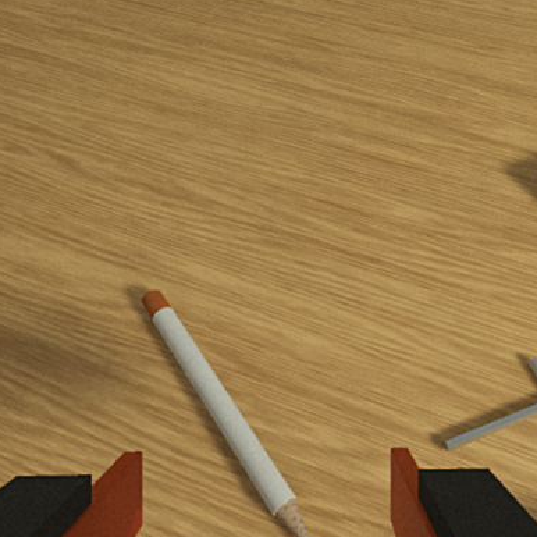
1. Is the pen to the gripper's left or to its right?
Left.
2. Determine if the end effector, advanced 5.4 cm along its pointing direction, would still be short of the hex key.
Yes.
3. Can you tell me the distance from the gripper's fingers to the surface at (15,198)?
~24.6 cm.
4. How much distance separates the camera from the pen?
~19.8 cm.
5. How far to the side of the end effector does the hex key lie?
Right by 9.9 cm.
